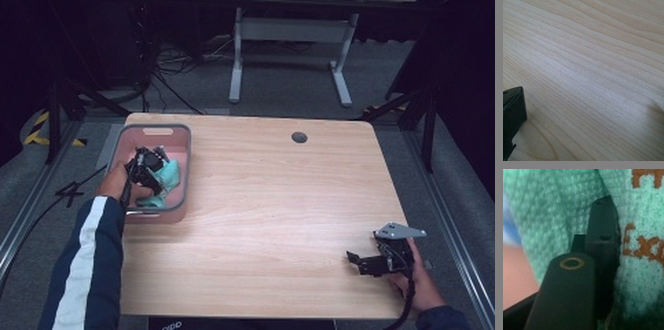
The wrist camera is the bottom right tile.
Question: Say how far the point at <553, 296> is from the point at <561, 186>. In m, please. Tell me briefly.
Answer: Close to 0.043 metres.

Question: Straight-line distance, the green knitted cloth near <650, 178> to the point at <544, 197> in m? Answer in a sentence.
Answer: They're about 0.037 metres apart.

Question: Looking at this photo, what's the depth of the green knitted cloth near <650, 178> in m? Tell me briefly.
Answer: Somewhere near 0.075 metres.

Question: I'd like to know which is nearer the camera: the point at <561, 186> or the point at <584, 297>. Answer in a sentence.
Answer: The point at <584, 297> is closer.

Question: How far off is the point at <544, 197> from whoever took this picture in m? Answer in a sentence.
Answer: That's 0.094 metres.

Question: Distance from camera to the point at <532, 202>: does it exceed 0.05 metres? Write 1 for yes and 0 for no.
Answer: 1

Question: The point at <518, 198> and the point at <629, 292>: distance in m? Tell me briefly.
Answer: Just about 0.047 metres.

